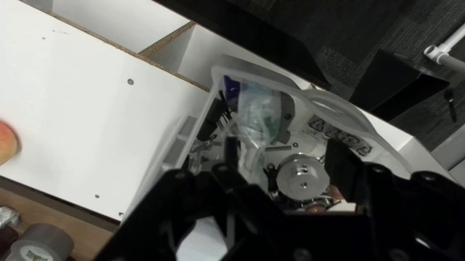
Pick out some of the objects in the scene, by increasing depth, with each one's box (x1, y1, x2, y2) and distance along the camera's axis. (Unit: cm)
1. clear plastic bag: [236, 80, 281, 148], 17.5 cm
2. black plastic part: [197, 99, 227, 141], 19.9 cm
3. round silver metal part: [276, 154, 329, 200], 22.1 cm
4. black plastic part: [263, 166, 278, 191], 22.9 cm
5. gray tape roll: [5, 223, 74, 261], 58.7 cm
6. black plastic part: [156, 0, 330, 90], 71.0 cm
7. black plastic part: [349, 50, 449, 121], 89.5 cm

